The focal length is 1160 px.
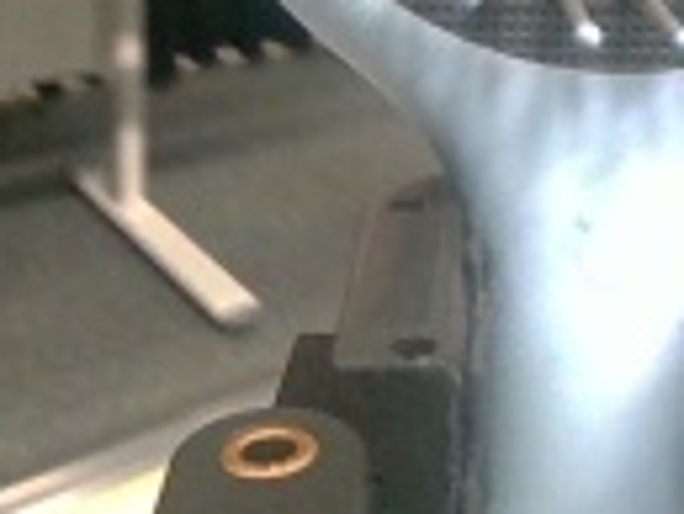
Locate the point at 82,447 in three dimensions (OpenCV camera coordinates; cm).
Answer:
(-30.9, 23.0, 145.0)

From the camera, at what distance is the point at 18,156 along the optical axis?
208.3cm

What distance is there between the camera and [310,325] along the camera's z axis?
170.4cm

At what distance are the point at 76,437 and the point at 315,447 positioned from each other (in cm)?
143.9

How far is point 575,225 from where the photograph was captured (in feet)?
0.29

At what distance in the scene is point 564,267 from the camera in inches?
3.46

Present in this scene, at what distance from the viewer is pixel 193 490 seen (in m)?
0.07

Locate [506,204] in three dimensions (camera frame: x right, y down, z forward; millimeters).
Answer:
(13, -4, 88)

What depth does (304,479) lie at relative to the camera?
0.07m

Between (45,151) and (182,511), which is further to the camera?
(45,151)

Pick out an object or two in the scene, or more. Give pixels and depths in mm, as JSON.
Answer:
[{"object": "brush handle", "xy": [596, 415], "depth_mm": 89}]

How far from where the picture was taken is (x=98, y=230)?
1888 millimetres

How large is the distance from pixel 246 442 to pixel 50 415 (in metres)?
1.47

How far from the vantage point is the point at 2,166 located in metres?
2.04

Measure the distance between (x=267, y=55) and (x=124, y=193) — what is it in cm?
82.4
